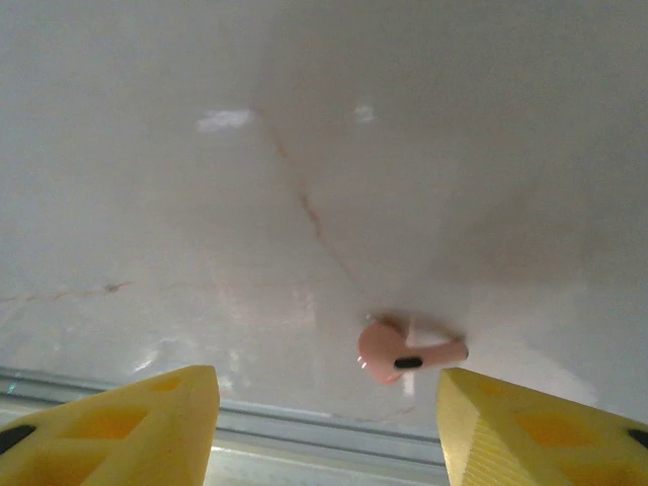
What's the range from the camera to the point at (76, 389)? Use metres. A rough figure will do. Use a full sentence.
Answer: Looking through the camera, the point at (76, 389) is about 0.23 metres away.
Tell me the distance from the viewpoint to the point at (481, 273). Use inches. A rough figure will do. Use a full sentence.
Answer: From the viewpoint of this photo, the point at (481, 273) is 4 inches away.
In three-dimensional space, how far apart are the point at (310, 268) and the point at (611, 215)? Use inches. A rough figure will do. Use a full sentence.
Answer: A straight line from the point at (310, 268) to the point at (611, 215) would be 3 inches long.
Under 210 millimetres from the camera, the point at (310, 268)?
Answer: Yes
